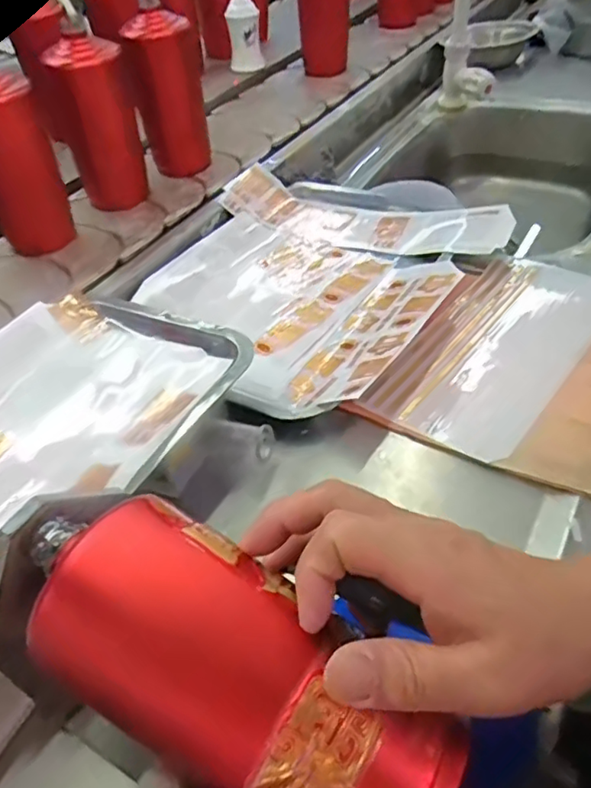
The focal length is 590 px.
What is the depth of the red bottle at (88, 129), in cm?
68.4
